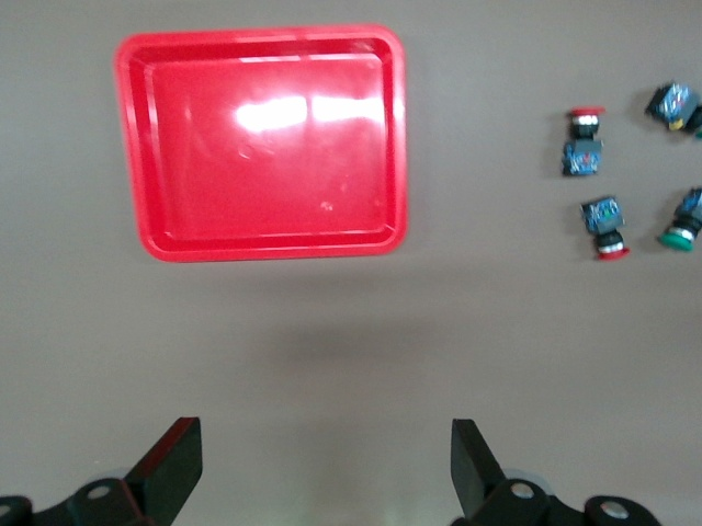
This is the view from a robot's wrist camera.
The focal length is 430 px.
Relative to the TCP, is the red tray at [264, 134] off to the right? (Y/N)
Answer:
N
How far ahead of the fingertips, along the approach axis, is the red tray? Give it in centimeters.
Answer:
approx. 37.9 cm
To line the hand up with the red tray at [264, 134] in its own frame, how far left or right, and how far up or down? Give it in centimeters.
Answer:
left: 10.1 cm and up: 19.5 cm
